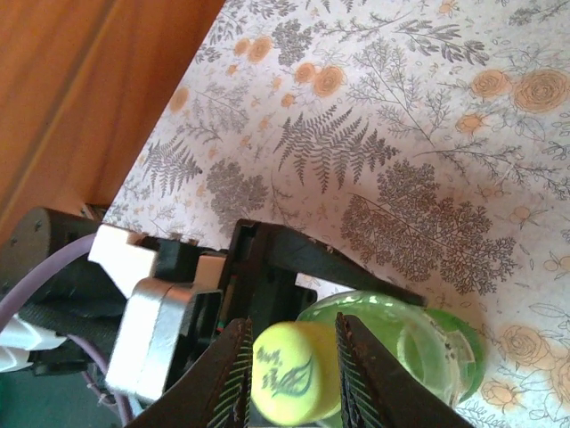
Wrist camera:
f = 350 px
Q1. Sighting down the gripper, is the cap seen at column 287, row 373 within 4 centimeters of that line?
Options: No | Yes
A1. Yes

